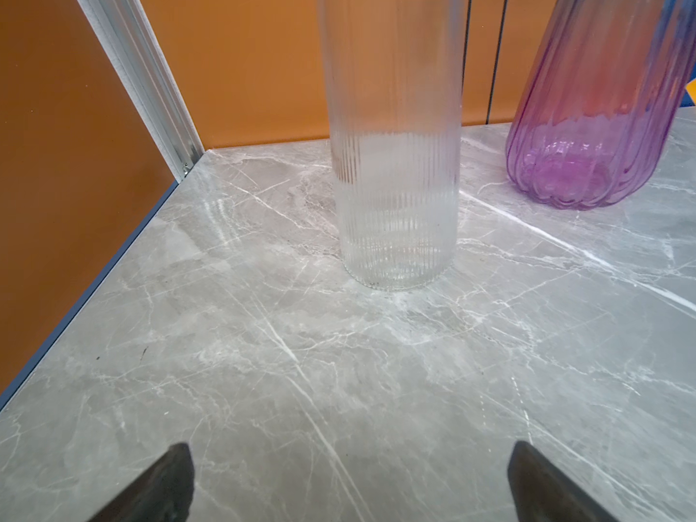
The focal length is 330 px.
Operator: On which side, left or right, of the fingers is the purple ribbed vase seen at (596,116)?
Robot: Right.
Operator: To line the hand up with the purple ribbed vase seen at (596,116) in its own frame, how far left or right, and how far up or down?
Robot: 16.7 centimeters to the right; 7.9 centimeters up.
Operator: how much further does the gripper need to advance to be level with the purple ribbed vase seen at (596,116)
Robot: Around 17.5 centimeters.
